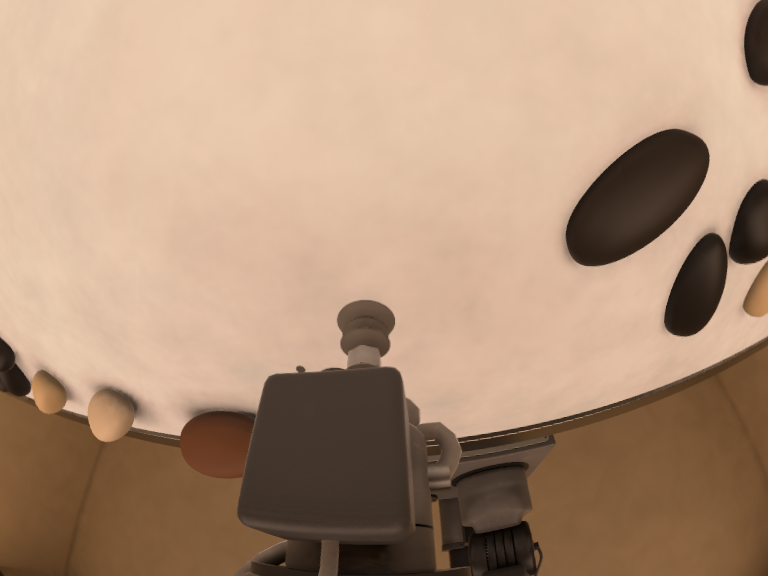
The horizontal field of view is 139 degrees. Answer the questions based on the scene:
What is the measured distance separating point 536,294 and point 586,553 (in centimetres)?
240.3

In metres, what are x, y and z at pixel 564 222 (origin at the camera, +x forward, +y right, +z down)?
(0.160, 0.105, -0.038)

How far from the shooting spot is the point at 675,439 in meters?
1.626

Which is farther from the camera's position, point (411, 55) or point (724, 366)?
point (724, 366)

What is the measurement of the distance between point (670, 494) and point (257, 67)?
3.052 metres

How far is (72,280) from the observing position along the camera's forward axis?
17.8 centimetres

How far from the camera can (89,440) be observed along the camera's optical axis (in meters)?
2.017

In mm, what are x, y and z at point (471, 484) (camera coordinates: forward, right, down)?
(486, 160, 360)

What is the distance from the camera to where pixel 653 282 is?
0.623 ft

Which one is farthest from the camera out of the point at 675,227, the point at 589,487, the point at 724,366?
the point at 589,487

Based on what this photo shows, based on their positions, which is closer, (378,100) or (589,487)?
(378,100)

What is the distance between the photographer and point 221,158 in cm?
13.5

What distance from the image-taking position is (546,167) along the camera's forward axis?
0.140 metres

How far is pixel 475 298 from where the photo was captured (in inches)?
7.70

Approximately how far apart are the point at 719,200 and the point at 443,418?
0.326 meters

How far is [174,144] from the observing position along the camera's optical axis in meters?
0.127

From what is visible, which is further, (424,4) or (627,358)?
(627,358)

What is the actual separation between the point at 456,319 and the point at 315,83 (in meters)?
0.163

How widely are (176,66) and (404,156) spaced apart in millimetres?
123

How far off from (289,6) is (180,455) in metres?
3.232

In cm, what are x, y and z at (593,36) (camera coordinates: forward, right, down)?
(9.3, 10.1, -12.1)

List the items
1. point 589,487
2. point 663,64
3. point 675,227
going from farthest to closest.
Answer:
point 589,487 > point 675,227 > point 663,64

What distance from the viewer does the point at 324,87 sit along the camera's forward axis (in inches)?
4.62
